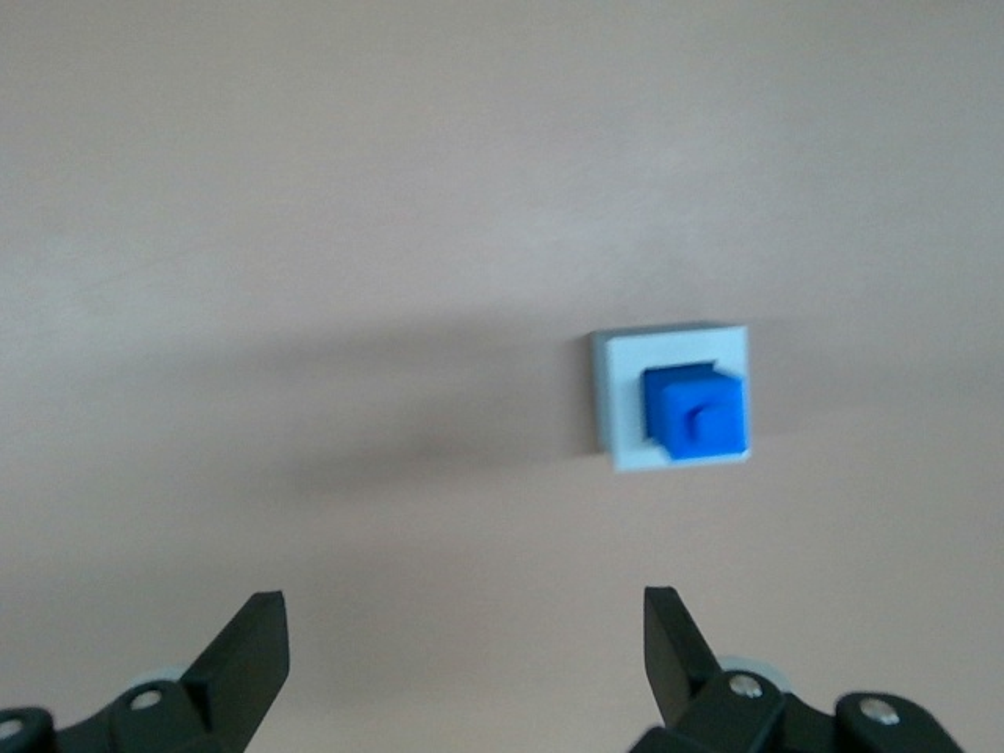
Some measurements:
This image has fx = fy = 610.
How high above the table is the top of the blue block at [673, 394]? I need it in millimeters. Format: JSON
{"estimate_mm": 120}
